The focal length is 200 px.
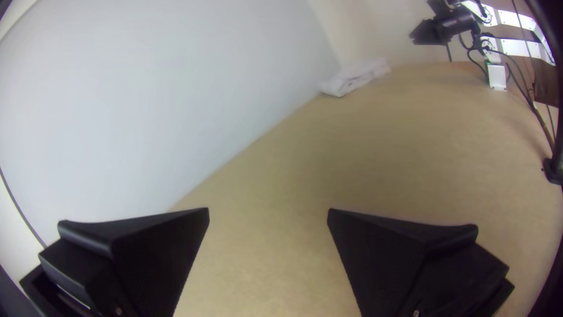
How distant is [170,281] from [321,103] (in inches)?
23.69

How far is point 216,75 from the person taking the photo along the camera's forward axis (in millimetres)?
736

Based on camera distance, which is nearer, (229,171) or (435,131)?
(435,131)

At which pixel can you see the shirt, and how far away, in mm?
(355, 77), 618 mm

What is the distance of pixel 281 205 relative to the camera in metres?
0.282

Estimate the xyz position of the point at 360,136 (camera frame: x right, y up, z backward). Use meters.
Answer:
(0.166, 0.046, -0.330)

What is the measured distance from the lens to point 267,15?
808 millimetres

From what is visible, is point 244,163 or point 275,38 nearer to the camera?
point 244,163

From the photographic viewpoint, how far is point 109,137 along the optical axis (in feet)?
1.788

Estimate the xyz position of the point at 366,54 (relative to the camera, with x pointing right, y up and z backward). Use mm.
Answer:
(605, 662, -1004)

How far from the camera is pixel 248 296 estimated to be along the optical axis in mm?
177

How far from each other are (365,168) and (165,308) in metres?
0.274

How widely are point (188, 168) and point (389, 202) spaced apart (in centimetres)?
69.5

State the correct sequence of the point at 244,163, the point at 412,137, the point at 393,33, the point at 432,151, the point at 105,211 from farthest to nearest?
the point at 393,33, the point at 105,211, the point at 244,163, the point at 412,137, the point at 432,151

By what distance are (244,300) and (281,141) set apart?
0.360 m

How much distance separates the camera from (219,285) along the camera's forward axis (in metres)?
0.203

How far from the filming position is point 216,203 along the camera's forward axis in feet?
1.205

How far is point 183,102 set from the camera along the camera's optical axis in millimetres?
685
